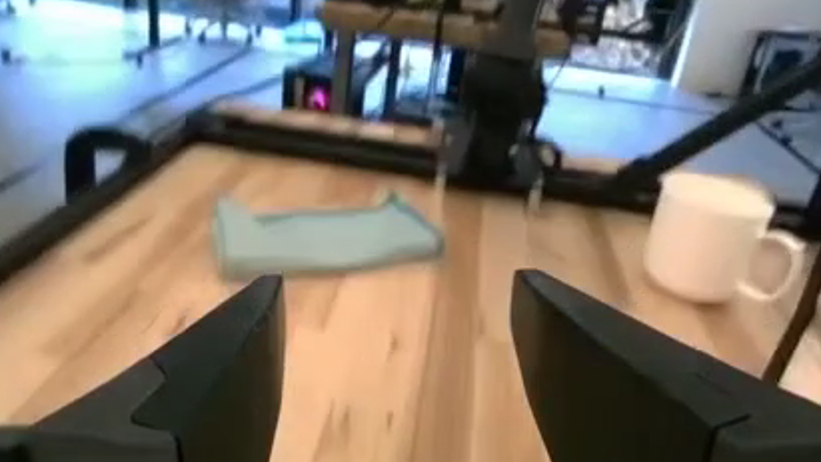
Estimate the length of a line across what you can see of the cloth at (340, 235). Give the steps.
True size: about 20.7 cm
Edges: (214, 238), (440, 233)
Size in pixels = sqrt((440 - 214)^2 + (238 - 233)^2) = 226 px
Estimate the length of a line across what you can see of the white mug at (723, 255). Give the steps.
True size: about 11.2 cm
Edges: (718, 300), (734, 179)
Size in pixels = sqrt((734 - 718)^2 + (300 - 179)^2) = 122 px
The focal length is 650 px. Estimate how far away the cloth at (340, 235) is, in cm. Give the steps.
Distance = focal length * true size / size in pixels = 650 * 20.7 / 226 = 59.5 cm
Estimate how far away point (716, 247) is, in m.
0.537
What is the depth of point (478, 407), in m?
0.420
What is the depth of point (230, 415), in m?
0.072
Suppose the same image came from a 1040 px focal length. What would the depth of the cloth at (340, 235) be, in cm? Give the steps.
Distance = focal length * true size / size in pixels = 1040 * 20.7 / 226 = 95.3 cm
